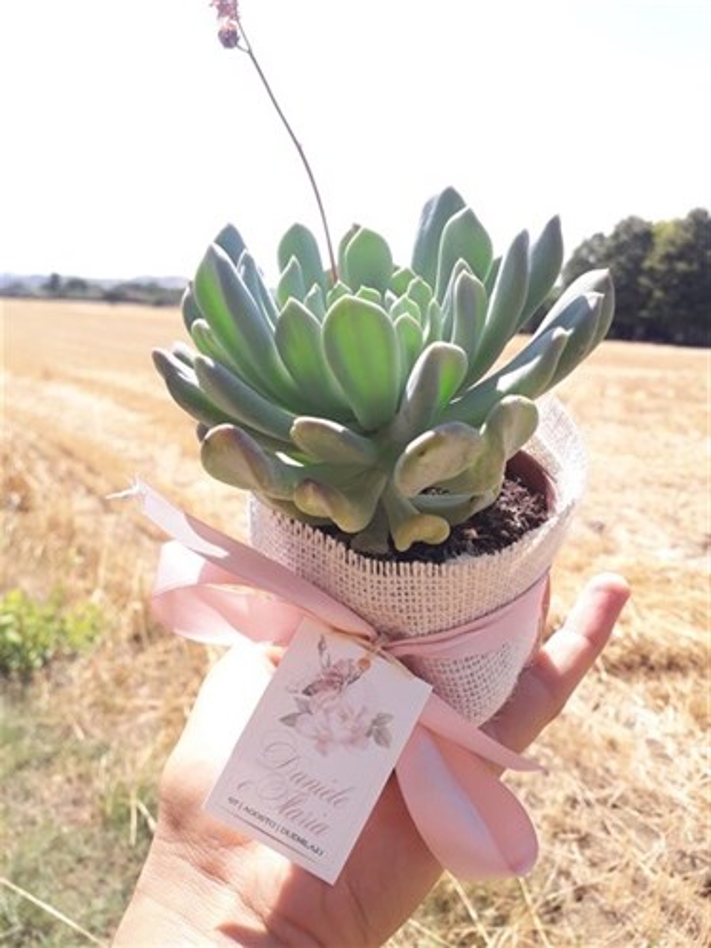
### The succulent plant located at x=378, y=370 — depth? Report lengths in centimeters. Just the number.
36.3

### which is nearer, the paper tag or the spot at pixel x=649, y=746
paper tag

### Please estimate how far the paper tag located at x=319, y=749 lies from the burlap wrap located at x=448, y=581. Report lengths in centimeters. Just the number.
5.1

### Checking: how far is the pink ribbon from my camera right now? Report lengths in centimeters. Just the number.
40.9

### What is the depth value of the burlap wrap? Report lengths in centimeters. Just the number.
38.9

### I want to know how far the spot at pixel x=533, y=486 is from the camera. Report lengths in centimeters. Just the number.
43.2

